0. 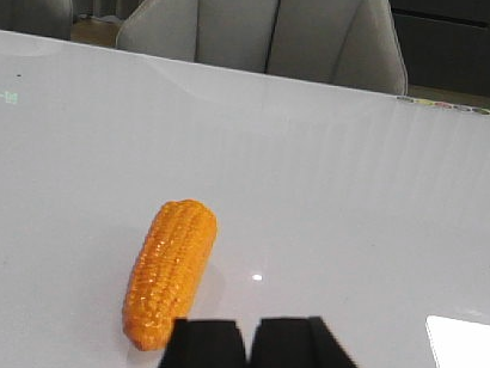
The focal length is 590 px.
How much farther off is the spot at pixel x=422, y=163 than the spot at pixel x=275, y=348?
569 mm.
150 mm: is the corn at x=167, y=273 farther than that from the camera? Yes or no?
Yes.
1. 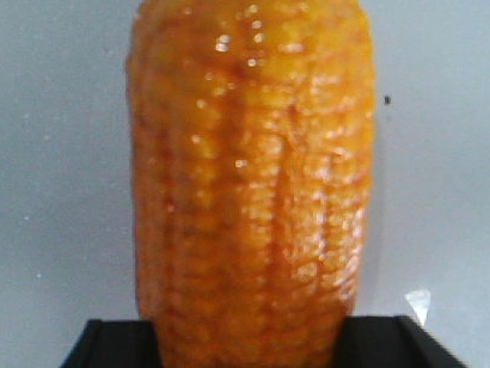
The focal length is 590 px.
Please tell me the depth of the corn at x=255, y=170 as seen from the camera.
88 mm.
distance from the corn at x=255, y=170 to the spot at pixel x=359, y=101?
20 mm.
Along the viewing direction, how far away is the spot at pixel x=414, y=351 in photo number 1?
96 mm.
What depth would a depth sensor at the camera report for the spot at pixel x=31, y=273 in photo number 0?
393 mm.
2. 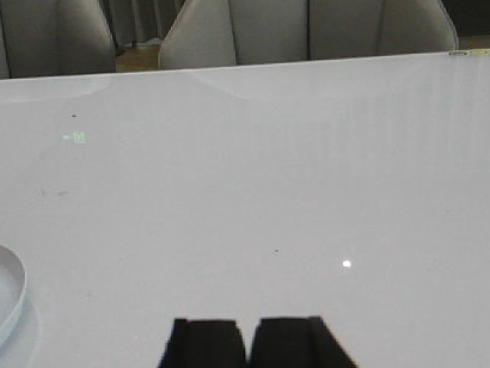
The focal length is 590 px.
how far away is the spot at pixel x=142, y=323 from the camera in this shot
385 mm.
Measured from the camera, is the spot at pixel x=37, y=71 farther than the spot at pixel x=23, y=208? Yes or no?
Yes.
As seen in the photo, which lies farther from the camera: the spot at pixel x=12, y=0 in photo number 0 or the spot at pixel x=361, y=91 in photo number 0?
The spot at pixel x=12, y=0 in photo number 0.
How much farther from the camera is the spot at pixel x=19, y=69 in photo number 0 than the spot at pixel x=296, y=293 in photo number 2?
347 mm.
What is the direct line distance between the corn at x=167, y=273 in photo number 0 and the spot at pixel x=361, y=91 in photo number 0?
604 mm.
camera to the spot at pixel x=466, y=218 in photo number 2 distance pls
465 mm.
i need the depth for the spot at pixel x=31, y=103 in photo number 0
658 mm.
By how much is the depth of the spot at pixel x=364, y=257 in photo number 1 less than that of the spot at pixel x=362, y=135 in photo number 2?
487 mm.
